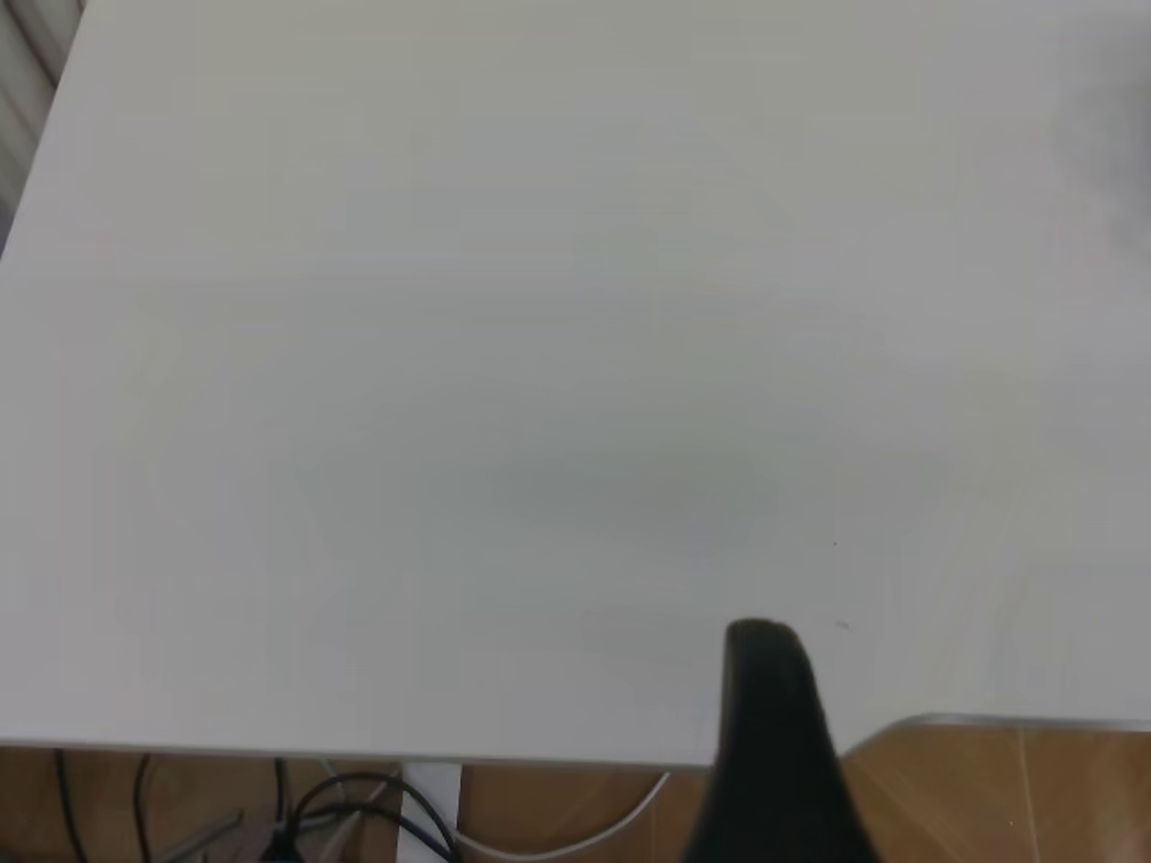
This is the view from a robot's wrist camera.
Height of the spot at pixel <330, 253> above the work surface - 0.000 meters
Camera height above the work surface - 0.475 meters
